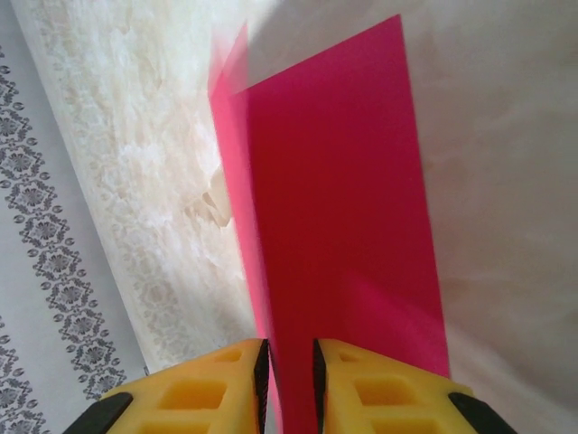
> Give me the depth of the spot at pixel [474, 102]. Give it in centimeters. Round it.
7 cm
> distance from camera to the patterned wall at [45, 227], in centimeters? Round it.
60 cm
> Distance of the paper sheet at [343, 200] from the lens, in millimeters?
106 mm
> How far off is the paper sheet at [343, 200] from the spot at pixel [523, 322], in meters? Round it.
0.05 m
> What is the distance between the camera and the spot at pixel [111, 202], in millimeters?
413 mm
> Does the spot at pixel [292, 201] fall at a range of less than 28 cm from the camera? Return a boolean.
true
